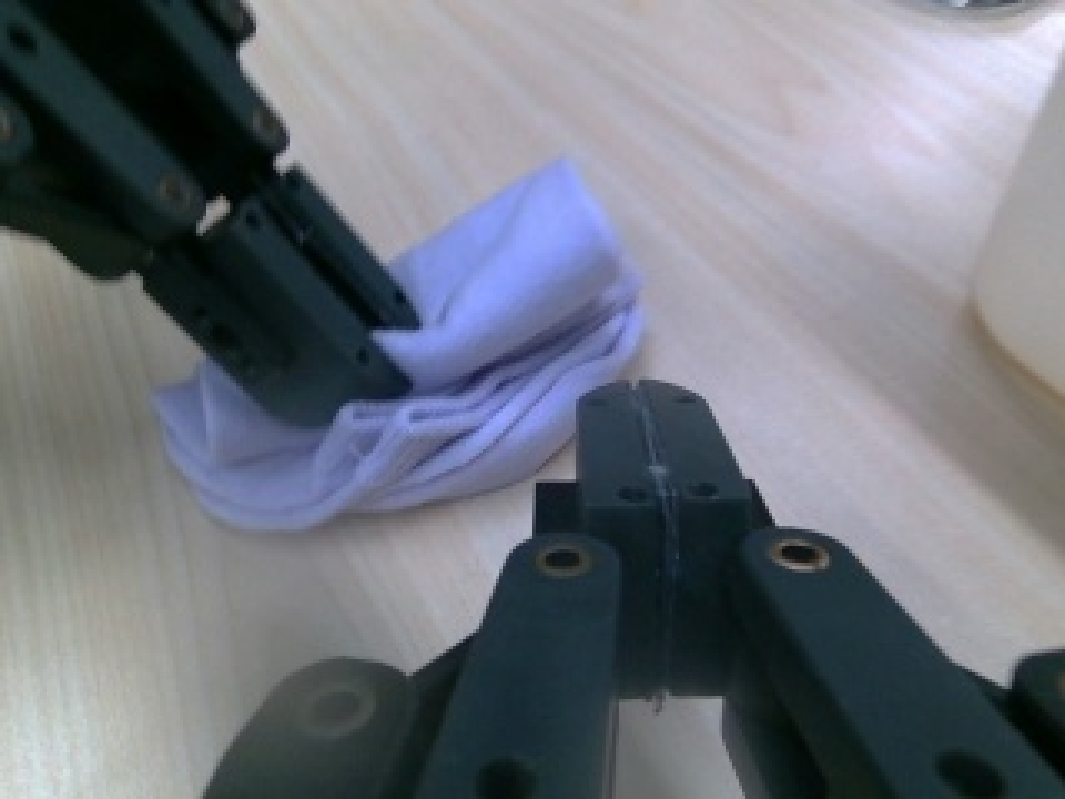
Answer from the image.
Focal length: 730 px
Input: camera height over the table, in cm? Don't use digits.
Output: Thirteen centimetres.
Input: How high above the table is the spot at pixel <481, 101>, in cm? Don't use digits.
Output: Zero centimetres.
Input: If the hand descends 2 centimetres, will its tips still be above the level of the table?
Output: Yes.
